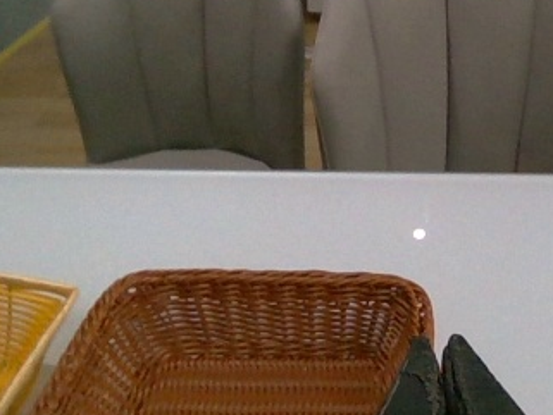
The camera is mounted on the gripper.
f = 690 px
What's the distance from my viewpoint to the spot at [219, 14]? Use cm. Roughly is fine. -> 119 centimetres
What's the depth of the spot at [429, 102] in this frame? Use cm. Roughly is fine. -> 102 centimetres
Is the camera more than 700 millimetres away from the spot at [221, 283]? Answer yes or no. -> No
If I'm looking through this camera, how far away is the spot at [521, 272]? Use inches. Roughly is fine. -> 24 inches
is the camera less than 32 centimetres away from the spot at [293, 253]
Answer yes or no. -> No
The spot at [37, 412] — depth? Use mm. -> 449 millimetres
